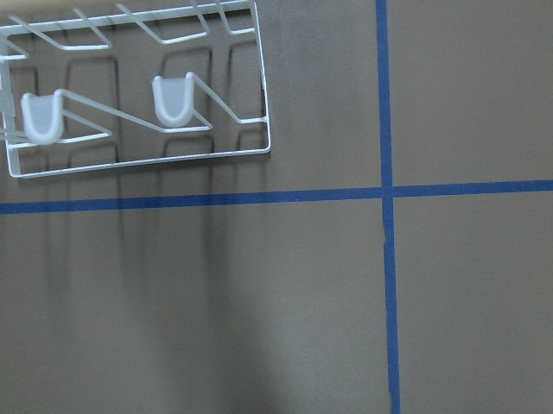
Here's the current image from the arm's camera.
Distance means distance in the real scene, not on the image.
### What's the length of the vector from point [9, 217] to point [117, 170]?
About 4 inches apart.

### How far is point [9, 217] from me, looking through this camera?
Roughly 14 inches.

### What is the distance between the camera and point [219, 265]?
It's 14 inches away.

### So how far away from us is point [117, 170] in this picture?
About 14 inches from the camera.

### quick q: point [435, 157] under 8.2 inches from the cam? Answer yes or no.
no

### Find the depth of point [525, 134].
Around 14 inches.

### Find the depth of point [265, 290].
Depth: 14 inches.

